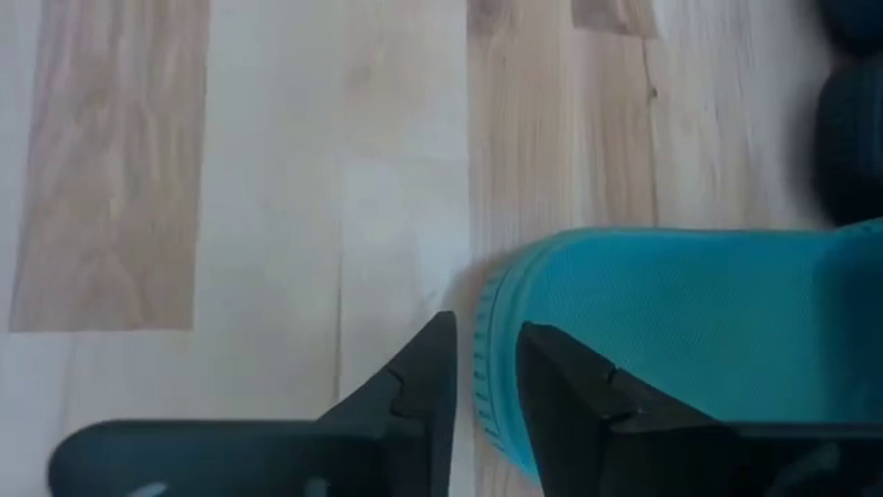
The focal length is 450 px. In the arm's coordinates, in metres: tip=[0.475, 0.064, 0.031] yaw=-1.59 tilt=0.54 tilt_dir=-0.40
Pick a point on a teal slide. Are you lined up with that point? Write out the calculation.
Teal slide: pixel (662, 332)
Where the gripper would land: (445, 321)
Offset right in the image ≈ 0.069 m
Offset up in the image ≈ -0.004 m
Image right, in the arm's axes = (cos(yaw), sin(yaw)) = (cos(-1.59), sin(-1.59)) = (-0.019, -1.000)
Image up, in the arm's axes = (-sin(yaw), cos(yaw)) = (1.000, -0.019)
Move = offset right × image right + offset up × image up = 0.069 × (-0.019, -1.000) + (-0.004) × (1.000, -0.019) = (-0.005, -0.069) m
Goal = tip + move = (0.475, 0.064) + (-0.005, -0.069) = (0.470, -0.005) m
Length of the move = √((-0.005)² + (-0.069)²) = 0.069 m
Lined up (within 0.02 m)? 0.069 ≥ 0.02, so no
